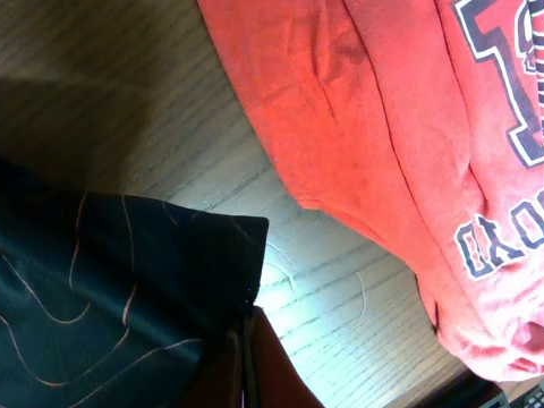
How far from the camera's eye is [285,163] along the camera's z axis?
0.538 feet

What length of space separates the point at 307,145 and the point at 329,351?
13.2cm

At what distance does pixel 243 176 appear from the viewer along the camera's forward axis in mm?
170

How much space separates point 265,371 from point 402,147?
13.7 cm

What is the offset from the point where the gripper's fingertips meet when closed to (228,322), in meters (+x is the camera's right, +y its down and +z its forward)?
(-0.001, -0.008, -0.012)

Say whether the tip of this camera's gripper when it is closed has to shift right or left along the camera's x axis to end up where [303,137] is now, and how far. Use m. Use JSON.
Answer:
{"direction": "right", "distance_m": 0.022}

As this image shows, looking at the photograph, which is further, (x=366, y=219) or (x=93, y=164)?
(x=366, y=219)

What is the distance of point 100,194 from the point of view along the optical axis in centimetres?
13.9

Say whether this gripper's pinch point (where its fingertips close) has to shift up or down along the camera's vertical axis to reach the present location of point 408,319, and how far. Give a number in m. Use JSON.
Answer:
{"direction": "down", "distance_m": 0.037}

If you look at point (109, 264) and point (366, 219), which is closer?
point (109, 264)

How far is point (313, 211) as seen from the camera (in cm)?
18.8

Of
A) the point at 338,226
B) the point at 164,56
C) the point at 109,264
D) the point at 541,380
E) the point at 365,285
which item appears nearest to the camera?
the point at 109,264

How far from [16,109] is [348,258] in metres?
0.171

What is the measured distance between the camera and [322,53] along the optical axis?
0.504 feet

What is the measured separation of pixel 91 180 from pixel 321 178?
0.330ft

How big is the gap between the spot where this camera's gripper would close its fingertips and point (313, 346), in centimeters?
13.9

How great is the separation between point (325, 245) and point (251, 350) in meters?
0.131

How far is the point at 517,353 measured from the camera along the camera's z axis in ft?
0.841

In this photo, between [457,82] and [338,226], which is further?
[338,226]

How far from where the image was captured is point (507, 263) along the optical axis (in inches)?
9.03

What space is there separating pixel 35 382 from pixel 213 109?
0.124m

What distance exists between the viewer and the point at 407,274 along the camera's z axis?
0.222m

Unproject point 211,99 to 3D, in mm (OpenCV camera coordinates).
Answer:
(-26, -44, 153)

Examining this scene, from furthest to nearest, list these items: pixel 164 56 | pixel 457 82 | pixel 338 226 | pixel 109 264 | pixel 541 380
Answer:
pixel 541 380 → pixel 338 226 → pixel 457 82 → pixel 164 56 → pixel 109 264

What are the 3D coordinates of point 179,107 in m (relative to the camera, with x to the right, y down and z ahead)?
(-0.039, -0.040, 0.150)

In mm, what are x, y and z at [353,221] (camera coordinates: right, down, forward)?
(39, 9, 184)

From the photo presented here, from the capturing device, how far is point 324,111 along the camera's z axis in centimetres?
16.2
